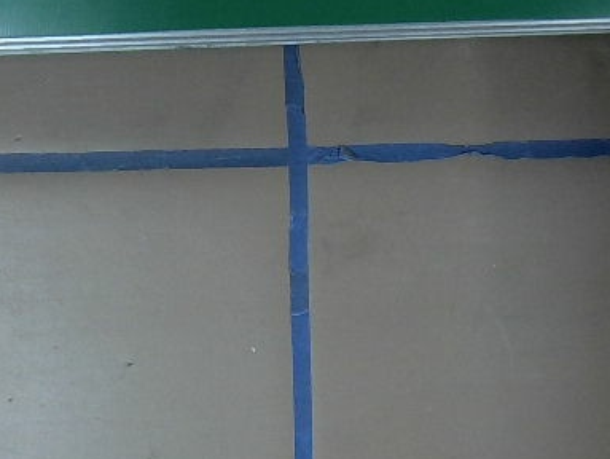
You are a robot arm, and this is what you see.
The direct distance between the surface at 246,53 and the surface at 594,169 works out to 8 inches.
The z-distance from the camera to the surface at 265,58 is 16 inches.
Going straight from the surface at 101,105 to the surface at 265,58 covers 4 inches.
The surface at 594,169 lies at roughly 16 inches from the camera.
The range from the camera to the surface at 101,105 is 16 inches.
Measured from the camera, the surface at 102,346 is 16 inches away.
